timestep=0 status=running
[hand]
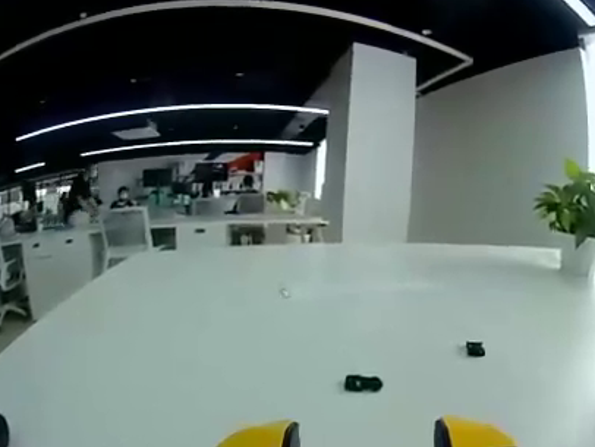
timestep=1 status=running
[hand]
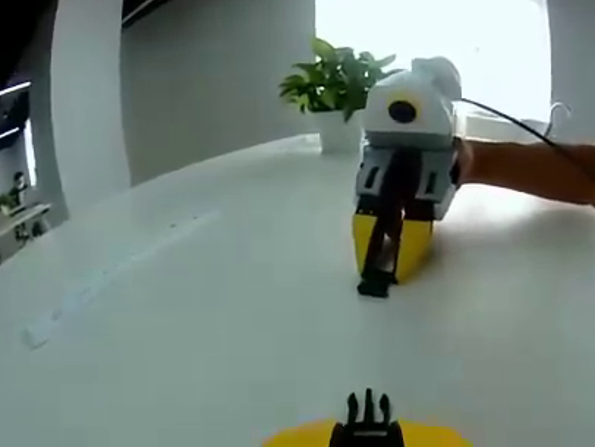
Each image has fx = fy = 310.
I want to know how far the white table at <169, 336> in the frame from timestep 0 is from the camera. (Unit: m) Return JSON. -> {"result_m": 0.34}
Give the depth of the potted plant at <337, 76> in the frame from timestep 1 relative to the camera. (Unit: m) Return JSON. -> {"result_m": 0.81}
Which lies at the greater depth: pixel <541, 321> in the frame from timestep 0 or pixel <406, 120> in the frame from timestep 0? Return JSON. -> {"result": "pixel <406, 120> in the frame from timestep 0"}
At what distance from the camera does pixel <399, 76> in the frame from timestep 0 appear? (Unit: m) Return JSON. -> {"result_m": 2.54}
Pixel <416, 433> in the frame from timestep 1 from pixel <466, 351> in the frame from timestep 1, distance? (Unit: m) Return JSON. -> {"result_m": 0.09}
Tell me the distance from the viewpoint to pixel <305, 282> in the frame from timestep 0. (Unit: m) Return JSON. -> {"result_m": 0.58}
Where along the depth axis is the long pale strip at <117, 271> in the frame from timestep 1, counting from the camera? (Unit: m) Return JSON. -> {"result_m": 0.31}
